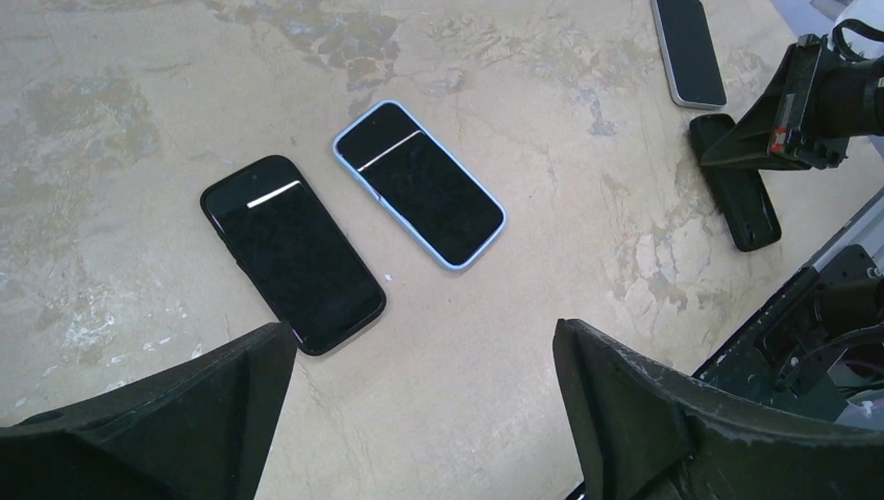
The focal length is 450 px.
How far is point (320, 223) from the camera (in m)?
0.347
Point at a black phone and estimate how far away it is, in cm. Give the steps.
Location: (293, 252)
Edges: (236, 172), (350, 335)
Span in pixels = √((350 - 236)² + (335 - 172)²) = 199 px
Real span ≈ 15.1 cm
Distance from the camera = focal length · real span / span in pixels = 450 · 15.1 / 199 = 34.1 cm
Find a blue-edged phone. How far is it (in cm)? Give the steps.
Location: (394, 156)
Edges: (357, 120), (485, 247)
Span in pixels = √((485 - 357)² + (247 - 120)²) = 180 px
Real span ≈ 15.1 cm
Distance from the camera = focal length · real span / span in pixels = 450 · 15.1 / 180 = 37.8 cm
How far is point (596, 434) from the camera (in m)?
0.112
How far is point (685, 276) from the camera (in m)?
0.444
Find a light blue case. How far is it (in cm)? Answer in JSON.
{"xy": [351, 169], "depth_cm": 36.4}
